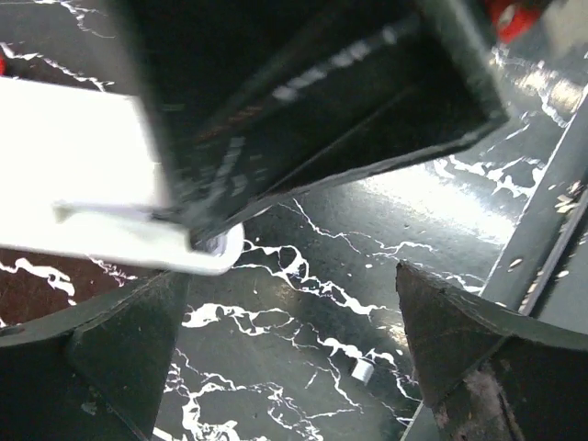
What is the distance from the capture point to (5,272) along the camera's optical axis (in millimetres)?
280

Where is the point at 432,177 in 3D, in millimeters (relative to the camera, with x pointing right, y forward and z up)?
(98, 257, 33)

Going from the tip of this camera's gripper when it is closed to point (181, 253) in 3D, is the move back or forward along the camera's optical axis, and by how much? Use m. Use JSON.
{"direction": "back", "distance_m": 0.018}

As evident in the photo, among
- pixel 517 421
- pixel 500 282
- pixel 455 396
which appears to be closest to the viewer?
pixel 517 421

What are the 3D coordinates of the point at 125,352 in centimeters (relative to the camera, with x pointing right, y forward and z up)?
(-4.5, 9.5, -3.4)

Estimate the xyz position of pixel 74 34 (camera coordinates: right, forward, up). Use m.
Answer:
(-0.167, 0.268, 0.144)

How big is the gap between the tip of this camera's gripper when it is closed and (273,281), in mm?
121

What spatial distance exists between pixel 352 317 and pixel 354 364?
0.117ft

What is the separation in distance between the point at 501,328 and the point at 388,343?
198 millimetres

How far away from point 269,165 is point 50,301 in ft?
0.923

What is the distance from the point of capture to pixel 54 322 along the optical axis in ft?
0.266

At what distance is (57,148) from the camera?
0.277ft

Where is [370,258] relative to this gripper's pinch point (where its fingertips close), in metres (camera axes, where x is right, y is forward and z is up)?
(0.057, 0.113, -0.006)

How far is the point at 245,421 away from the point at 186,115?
269 millimetres

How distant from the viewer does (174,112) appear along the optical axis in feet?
0.218

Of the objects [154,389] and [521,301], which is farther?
[521,301]

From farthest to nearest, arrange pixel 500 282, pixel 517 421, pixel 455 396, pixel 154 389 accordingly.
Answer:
pixel 500 282 → pixel 154 389 → pixel 455 396 → pixel 517 421

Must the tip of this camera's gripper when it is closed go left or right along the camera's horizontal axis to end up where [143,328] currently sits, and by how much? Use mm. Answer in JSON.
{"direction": "left", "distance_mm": 43}

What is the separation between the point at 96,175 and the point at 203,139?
3.6 cm

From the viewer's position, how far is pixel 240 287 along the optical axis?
0.269m

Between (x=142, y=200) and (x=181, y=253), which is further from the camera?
(x=181, y=253)

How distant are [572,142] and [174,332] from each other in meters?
0.287

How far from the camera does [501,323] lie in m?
0.082

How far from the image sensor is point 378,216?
260 millimetres

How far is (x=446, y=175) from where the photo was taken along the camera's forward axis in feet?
0.840

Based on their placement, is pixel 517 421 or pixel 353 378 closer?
pixel 517 421

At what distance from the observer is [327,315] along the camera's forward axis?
0.266 meters
